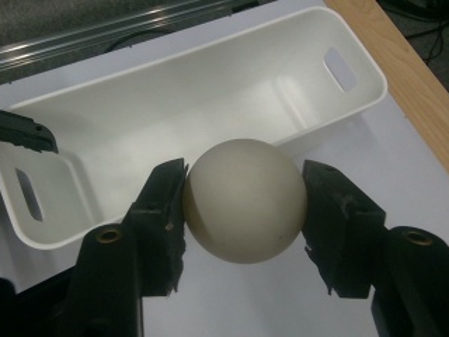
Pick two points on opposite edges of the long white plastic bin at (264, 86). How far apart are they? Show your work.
Real size ~ 27.5 cm
Edge pixels: (2, 189), (364, 48)
Size in the image = sqrt((364 - 2)**2 + (189 - 48)**2) = 388 px
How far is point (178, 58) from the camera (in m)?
0.225
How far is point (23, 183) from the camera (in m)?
0.263
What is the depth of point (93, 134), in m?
0.265
